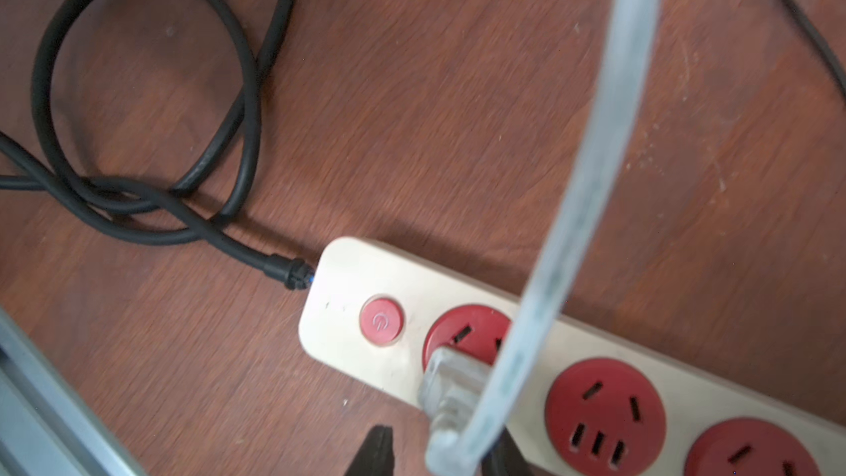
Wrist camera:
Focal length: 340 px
The approach depth from the fingertips to the button is about 3.8 cm.
The socket appears at a camera distance of 11.7 cm.
The arm's lateral step to align the jaws with the socket is 0.8 cm right.
I need to move sideways to line up with the button, and the move is 2.2 cm left.
